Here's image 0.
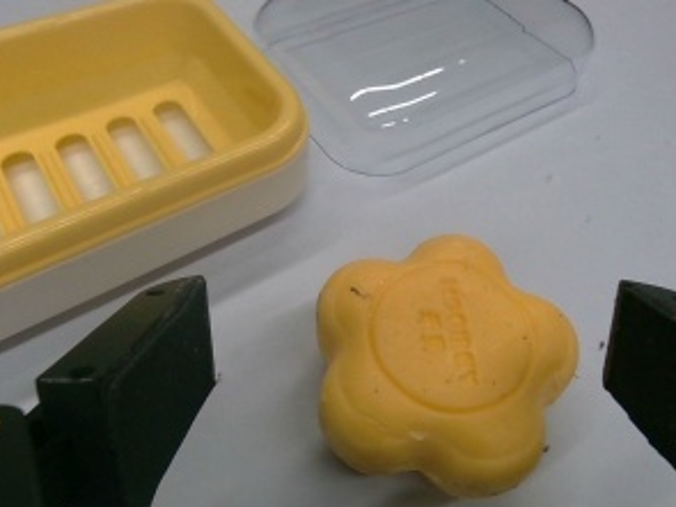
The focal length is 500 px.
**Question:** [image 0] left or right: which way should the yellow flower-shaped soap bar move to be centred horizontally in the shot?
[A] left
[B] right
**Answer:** A

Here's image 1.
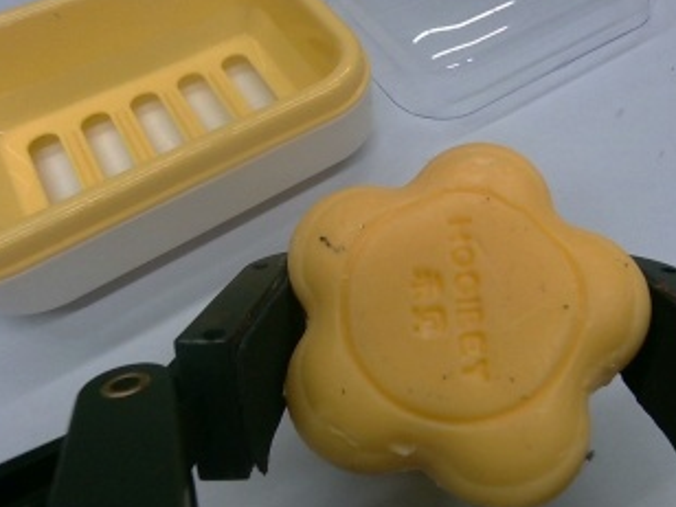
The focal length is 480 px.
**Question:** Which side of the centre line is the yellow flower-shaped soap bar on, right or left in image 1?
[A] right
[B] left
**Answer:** A

